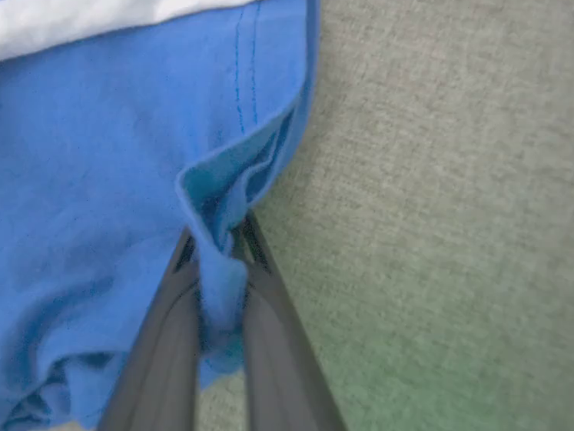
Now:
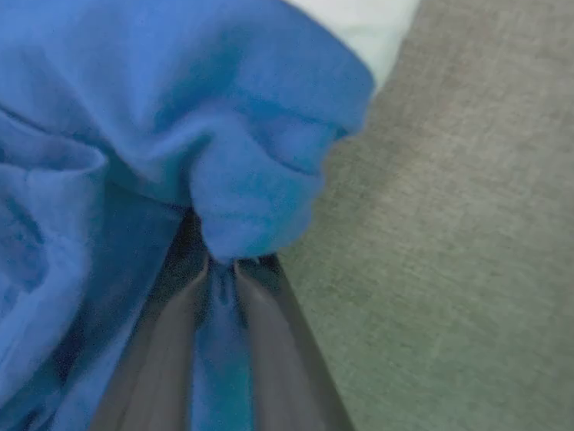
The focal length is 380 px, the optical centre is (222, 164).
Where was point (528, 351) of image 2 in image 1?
out of view
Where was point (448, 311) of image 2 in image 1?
out of view
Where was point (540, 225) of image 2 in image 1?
out of view
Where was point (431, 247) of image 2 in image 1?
out of view
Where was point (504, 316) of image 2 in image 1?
out of view
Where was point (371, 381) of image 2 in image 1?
out of view
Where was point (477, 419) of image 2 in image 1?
out of view
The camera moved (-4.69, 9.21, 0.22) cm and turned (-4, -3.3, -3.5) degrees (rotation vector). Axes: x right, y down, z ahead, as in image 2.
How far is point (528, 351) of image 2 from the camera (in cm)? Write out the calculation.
Same point in image 1: out of view, so can't triangulate
Estimated depth ≈ 9.2 cm
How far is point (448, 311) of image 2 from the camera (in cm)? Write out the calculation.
Same point in image 1: out of view, so can't triangulate
Estimated depth ≈ 9.8 cm
